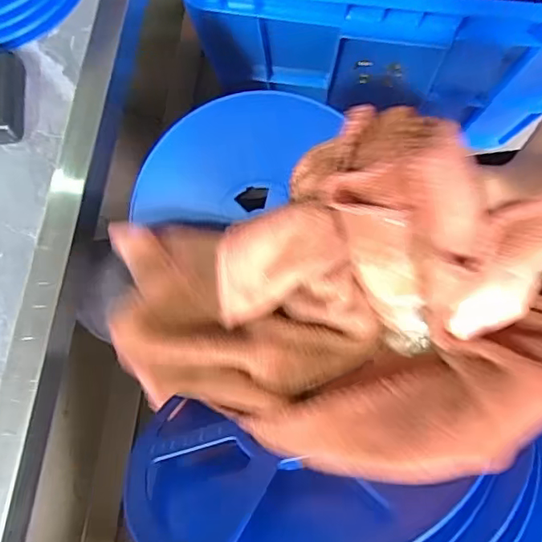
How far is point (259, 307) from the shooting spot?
0.755 ft

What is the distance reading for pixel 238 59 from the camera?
691 mm

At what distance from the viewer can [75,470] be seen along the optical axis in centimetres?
75.5

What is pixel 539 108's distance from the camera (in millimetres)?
679

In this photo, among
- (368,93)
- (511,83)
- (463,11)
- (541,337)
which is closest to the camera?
(541,337)

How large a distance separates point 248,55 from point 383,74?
18.0 centimetres

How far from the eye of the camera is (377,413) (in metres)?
0.188

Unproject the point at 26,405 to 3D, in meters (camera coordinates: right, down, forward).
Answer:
(-0.158, 0.086, 0.337)

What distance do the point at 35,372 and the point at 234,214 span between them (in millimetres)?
165

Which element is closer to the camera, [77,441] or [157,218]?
[157,218]

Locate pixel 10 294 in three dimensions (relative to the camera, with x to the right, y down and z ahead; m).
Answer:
(-0.178, 0.015, 0.353)

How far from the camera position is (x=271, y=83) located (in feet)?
2.313

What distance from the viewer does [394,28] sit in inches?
20.66

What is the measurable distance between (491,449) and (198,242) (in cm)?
18.2

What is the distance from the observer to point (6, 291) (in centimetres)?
35.4

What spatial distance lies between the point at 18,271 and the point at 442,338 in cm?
28.7

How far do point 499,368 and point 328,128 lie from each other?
0.195m

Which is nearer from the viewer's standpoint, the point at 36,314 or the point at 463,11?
the point at 36,314

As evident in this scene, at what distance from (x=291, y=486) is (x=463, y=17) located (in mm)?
468

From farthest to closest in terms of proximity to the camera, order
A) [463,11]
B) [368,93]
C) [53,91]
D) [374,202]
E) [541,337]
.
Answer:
[368,93] → [463,11] → [53,91] → [541,337] → [374,202]

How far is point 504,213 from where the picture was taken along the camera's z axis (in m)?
0.185

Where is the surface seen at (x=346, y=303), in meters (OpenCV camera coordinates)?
(0.031, 0.013, 0.219)

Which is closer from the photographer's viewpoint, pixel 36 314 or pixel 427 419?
pixel 427 419
